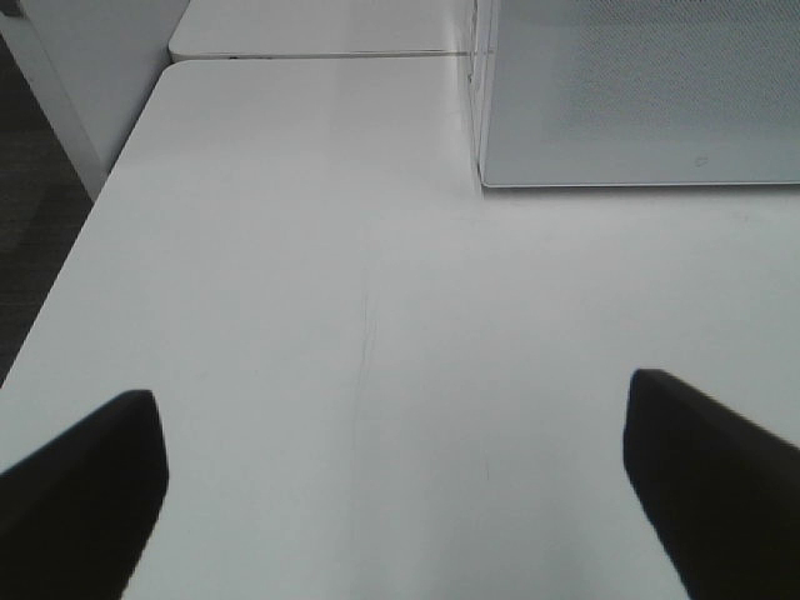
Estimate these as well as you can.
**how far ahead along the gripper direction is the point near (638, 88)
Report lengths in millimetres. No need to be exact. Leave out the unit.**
377

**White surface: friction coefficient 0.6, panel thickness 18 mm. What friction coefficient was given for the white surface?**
0.6

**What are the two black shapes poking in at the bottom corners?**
the gripper's fingers

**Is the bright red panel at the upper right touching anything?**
The panel at the upper right is grey, not red.

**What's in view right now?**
A white flat surface, a grey panel at the upper right, a dark area at the left edge, and two black gripper fingers.

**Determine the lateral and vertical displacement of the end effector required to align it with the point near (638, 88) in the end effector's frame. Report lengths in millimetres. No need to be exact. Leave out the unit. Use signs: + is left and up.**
(-184, 37)

